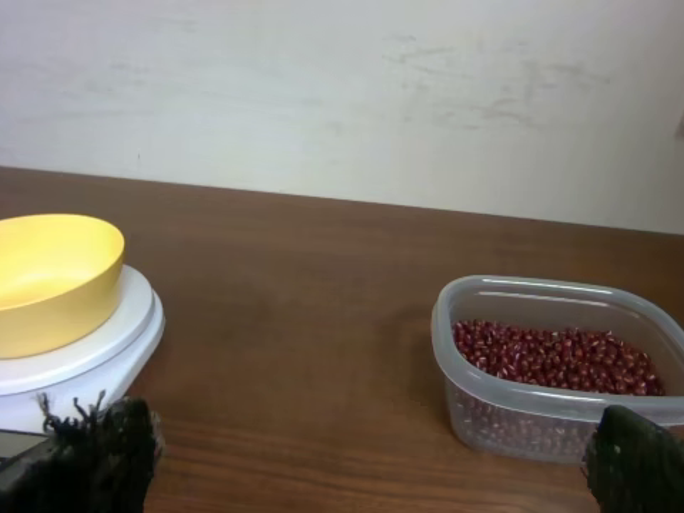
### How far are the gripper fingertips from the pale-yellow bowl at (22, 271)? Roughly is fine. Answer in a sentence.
That's about 14 inches.

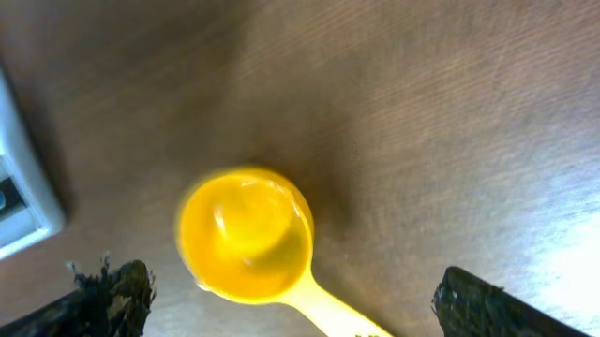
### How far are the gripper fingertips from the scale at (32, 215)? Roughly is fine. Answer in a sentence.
That's about 9 inches.

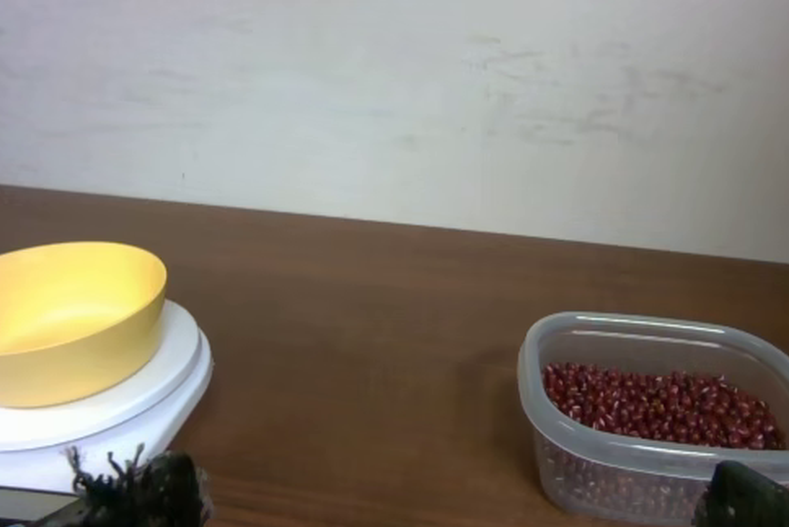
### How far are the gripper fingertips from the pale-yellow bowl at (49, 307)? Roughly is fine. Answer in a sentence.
That's about 14 inches.

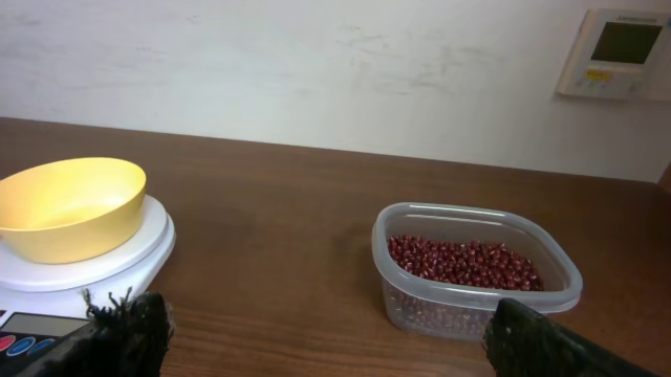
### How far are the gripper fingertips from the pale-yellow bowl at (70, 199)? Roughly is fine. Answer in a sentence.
That's about 14 inches.

